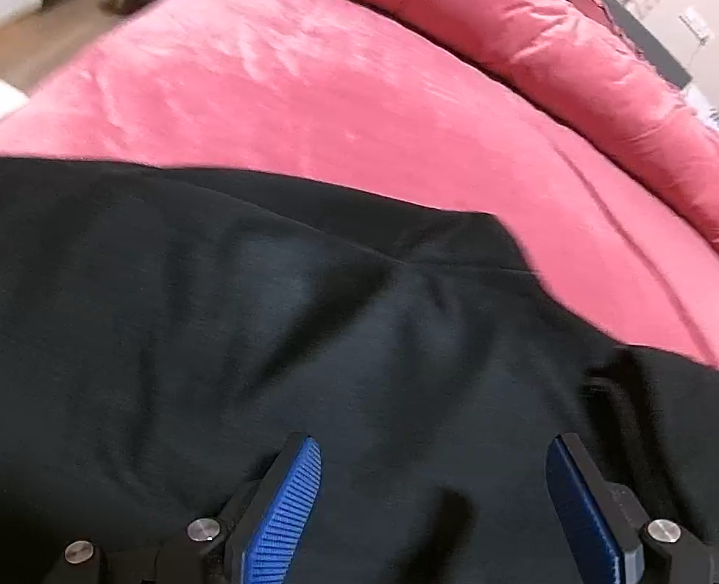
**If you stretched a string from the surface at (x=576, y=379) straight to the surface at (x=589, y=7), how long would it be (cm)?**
Approx. 189.1 cm

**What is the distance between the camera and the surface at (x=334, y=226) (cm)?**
Approx. 21.9 cm

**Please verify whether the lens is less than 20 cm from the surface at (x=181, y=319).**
Yep

